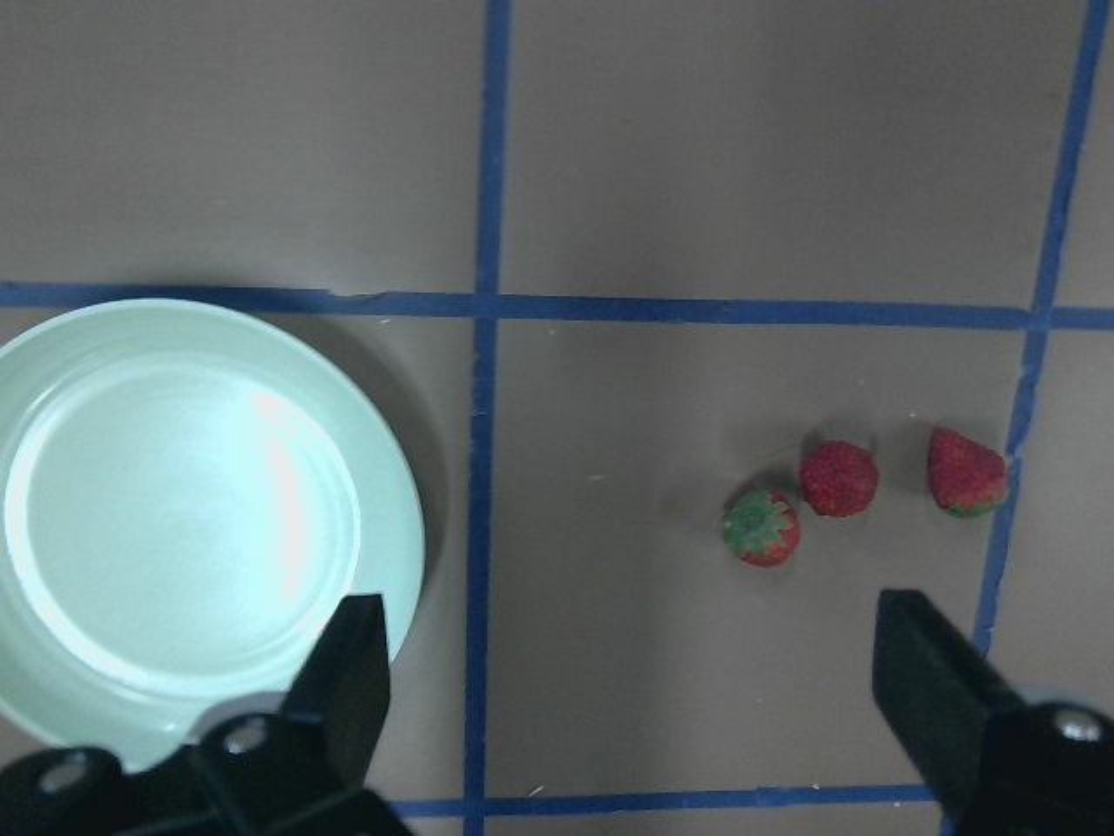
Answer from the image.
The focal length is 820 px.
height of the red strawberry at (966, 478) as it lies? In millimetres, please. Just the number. 28
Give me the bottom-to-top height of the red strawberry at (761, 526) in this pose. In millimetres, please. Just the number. 28
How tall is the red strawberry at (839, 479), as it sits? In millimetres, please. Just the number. 27
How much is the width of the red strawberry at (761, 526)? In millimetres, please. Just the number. 30
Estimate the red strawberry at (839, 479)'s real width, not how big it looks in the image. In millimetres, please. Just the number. 31
